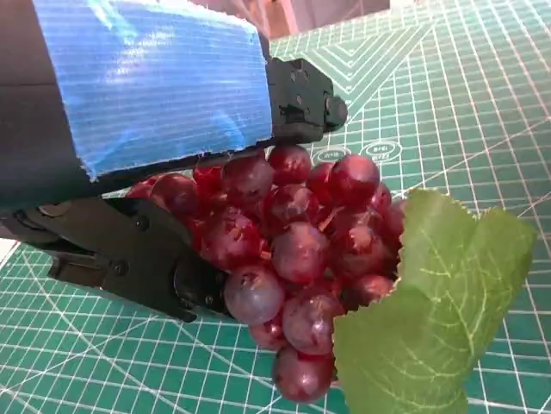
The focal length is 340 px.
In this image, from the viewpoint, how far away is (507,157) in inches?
5.88

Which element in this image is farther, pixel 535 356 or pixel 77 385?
pixel 77 385

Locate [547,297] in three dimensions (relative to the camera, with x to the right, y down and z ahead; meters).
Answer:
(0.088, 0.028, 0.108)

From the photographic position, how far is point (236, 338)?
13.3 centimetres

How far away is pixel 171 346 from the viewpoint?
0.455 ft

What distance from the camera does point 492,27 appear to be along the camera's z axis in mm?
225

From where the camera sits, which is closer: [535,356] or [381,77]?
[535,356]

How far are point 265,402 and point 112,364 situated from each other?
0.072 meters

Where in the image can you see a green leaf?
[430, 310]

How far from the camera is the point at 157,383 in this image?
0.425 feet

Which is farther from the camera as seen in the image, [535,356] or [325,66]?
[325,66]

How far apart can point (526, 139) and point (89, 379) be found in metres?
0.219

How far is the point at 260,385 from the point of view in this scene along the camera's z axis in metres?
0.117

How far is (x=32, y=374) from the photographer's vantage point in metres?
0.151

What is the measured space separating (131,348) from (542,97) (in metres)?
0.228

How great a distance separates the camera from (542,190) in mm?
133

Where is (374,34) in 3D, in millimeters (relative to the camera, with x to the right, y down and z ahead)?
(81, -142, 273)

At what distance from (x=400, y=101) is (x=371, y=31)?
11.4 cm
